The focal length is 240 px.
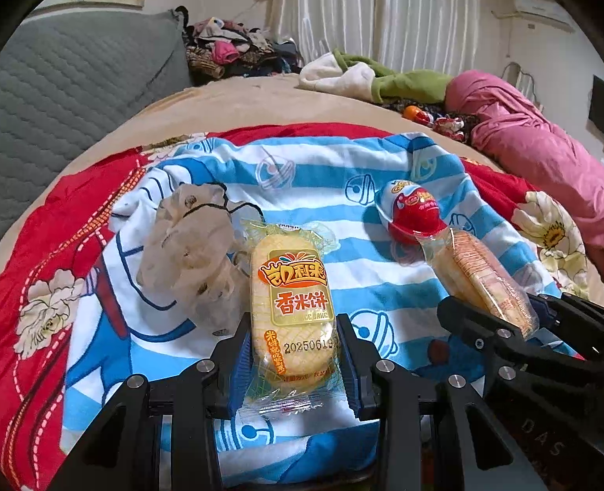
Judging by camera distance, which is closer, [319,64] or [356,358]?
[356,358]

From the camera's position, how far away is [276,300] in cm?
10.3

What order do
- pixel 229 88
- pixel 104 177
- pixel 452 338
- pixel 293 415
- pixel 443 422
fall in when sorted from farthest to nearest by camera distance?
pixel 229 88 > pixel 104 177 > pixel 452 338 > pixel 293 415 > pixel 443 422

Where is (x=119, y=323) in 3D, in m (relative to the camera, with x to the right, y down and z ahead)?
(-0.103, 0.043, 0.103)

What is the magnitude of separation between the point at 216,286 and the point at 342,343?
0.061m

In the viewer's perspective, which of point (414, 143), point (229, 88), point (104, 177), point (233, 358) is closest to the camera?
point (233, 358)

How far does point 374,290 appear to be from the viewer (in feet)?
0.523

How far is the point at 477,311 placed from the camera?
0.094 meters

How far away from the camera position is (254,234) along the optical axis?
0.432ft

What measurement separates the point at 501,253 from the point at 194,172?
10.72 inches

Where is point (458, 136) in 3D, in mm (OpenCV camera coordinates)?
(410, -290, 490)

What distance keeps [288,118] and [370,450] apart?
0.522 meters

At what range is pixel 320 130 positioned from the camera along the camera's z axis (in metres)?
0.295

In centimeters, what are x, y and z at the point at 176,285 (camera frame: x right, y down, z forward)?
(-5.7, 1.8, 9.9)

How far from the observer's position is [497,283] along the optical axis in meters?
0.098

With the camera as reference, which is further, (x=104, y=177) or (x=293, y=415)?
(x=104, y=177)

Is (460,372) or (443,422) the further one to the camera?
(460,372)

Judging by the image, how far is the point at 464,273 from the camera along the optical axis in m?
0.107

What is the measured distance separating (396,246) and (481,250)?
0.267ft

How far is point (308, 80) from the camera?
2.505 ft

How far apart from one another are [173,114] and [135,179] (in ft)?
1.392

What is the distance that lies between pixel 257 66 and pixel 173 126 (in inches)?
48.90

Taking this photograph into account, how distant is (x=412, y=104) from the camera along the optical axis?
0.607 metres
